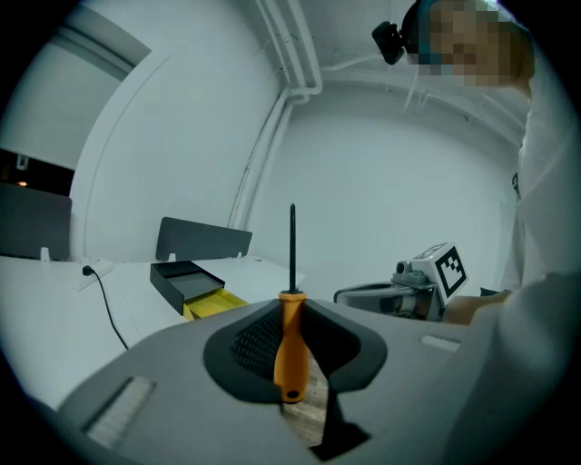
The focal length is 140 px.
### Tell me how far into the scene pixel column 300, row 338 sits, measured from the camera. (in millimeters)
100 millimeters

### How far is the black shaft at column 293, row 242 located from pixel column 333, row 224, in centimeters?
116.2 centimeters

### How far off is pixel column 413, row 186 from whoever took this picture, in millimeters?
1011 millimeters

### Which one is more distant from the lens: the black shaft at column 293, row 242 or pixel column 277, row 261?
Pixel column 277, row 261

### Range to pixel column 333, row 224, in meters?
1.215 meters

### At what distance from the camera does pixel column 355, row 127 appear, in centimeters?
121.4 centimeters

